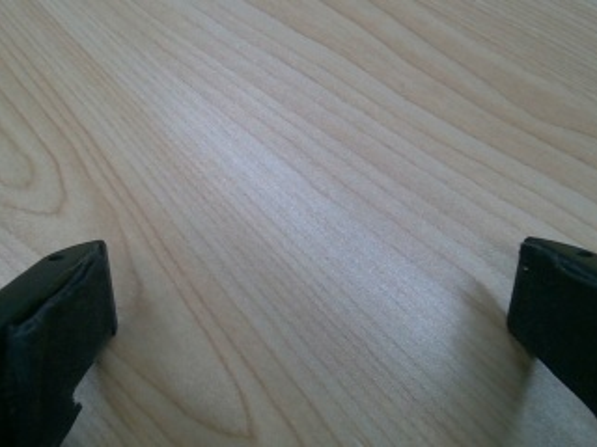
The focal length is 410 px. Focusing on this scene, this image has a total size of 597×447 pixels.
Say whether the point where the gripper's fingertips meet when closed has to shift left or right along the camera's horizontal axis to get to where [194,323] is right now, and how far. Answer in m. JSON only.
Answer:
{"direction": "left", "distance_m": 0.026}

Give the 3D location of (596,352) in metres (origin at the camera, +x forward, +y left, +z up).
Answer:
(0.068, -0.048, -0.021)

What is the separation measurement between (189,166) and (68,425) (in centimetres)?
7.0

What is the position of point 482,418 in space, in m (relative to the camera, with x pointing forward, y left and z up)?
(0.089, -0.039, -0.042)

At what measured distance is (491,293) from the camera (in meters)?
0.10

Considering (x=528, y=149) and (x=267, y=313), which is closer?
(x=267, y=313)

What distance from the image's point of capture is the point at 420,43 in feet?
0.47

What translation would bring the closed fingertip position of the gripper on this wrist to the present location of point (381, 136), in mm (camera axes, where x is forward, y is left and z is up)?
(10, -23, 32)

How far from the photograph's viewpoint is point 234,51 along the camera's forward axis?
136mm

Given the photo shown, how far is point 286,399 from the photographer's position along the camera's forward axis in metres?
0.09

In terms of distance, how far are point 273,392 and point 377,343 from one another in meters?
0.03

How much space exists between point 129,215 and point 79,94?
0.162 ft

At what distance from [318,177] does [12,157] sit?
0.09 m

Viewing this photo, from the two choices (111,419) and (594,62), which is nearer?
(111,419)

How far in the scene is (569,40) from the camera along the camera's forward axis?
0.481ft

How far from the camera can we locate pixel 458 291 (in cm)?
10.2

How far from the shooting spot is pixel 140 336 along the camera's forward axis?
9.2 centimetres

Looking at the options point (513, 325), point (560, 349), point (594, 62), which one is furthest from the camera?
point (594, 62)

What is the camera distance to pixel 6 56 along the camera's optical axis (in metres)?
0.13

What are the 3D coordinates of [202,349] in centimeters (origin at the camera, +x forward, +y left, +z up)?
(9.2, 2.2, -2.9)

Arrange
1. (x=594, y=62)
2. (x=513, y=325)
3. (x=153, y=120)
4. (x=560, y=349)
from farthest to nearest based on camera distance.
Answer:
(x=594, y=62) > (x=153, y=120) > (x=513, y=325) > (x=560, y=349)

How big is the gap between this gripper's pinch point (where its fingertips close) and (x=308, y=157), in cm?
2.6

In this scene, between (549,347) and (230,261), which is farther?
(230,261)

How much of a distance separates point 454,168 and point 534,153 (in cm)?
2.6

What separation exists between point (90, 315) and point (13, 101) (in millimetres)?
91

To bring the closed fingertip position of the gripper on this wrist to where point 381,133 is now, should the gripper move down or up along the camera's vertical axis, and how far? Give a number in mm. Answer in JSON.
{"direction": "up", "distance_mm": 34}

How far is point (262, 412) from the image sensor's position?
8.7 centimetres
